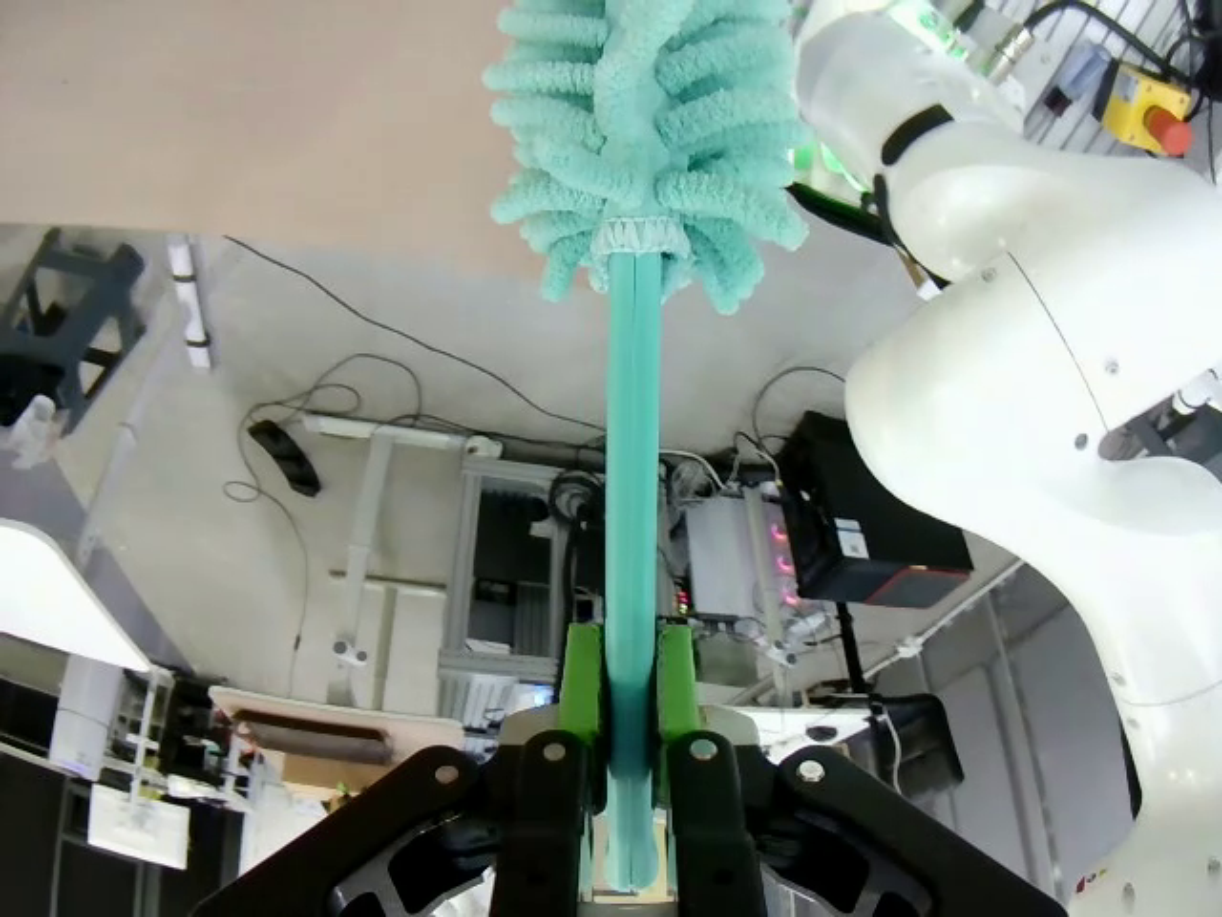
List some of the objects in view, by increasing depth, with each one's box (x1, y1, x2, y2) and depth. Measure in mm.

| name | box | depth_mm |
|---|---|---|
| cardboard box | [283, 755, 393, 802] | 1620 |
| black box | [777, 413, 972, 608] | 1728 |

